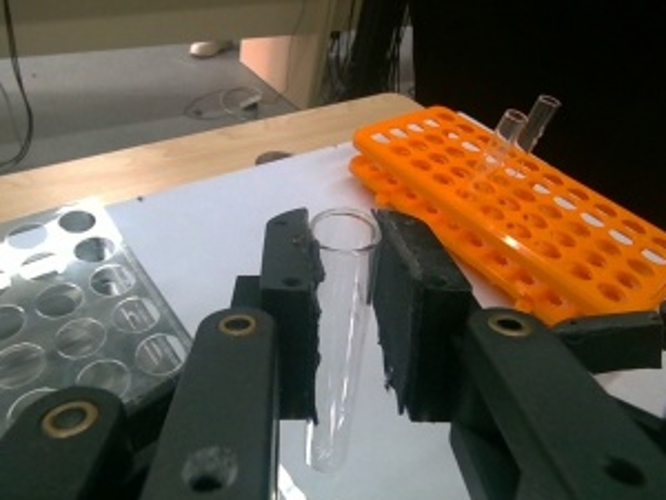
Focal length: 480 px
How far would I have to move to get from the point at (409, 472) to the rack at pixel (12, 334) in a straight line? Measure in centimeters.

About 19.7 cm.

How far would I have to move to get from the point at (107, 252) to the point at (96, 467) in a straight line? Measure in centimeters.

About 19.1 cm.

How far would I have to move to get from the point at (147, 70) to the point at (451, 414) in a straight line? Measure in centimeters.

About 232.5 cm.

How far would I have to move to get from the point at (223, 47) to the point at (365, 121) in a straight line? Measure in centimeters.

About 208.5 cm.

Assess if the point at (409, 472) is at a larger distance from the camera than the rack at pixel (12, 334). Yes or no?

Yes.

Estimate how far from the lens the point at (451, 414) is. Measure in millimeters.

About 87 mm.

